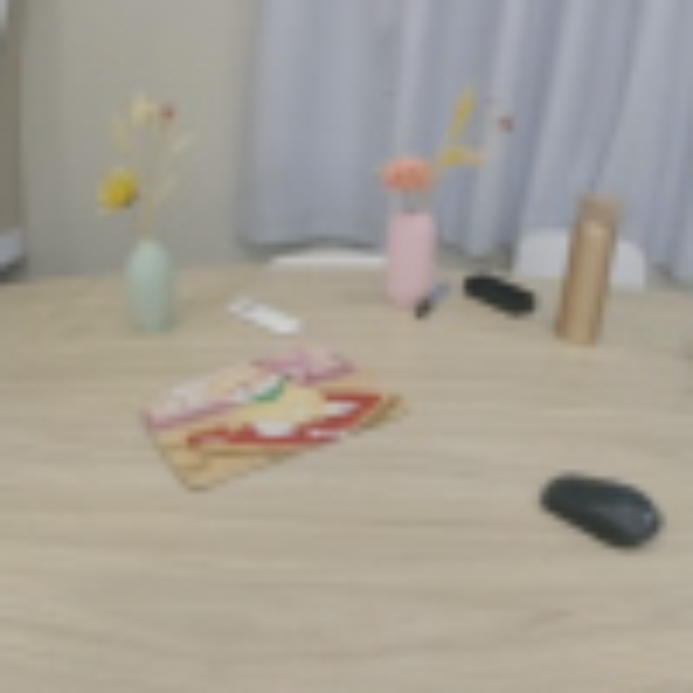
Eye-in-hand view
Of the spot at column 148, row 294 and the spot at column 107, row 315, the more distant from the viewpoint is the spot at column 107, row 315.
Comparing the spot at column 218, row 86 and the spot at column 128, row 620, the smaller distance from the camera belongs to the spot at column 128, row 620.
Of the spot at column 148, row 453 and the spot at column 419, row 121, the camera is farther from the spot at column 419, row 121.
